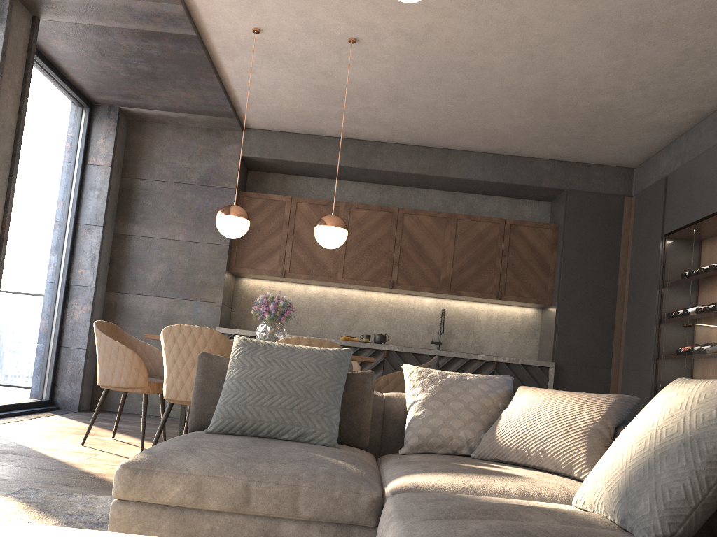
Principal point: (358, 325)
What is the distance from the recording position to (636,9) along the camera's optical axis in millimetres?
3792

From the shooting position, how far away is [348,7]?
4.09 m

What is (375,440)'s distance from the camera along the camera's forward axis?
2755 mm

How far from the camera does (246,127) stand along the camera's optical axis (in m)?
6.42

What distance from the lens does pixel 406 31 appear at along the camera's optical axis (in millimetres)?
4304

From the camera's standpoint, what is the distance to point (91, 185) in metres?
6.04

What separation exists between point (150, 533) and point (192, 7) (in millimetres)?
3744

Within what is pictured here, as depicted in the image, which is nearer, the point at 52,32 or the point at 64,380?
the point at 52,32

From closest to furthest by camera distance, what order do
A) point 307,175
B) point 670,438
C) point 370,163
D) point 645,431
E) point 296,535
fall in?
1. point 670,438
2. point 645,431
3. point 296,535
4. point 370,163
5. point 307,175

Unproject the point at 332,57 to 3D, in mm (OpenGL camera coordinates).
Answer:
(-197, 2068, -4775)

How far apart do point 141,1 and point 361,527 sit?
12.8 ft

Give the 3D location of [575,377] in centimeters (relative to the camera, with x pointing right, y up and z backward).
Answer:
(219, -53, -624)

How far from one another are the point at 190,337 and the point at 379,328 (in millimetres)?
3489

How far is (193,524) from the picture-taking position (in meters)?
1.90

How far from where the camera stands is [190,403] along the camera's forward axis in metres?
3.53

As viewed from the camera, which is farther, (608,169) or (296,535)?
(608,169)

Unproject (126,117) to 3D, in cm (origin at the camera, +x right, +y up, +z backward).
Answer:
(-238, 214, -635)

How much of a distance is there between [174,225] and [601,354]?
4.54m

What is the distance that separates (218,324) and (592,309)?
3.81m

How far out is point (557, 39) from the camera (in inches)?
166

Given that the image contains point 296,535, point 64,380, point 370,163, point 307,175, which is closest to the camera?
point 296,535

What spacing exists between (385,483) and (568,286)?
478cm
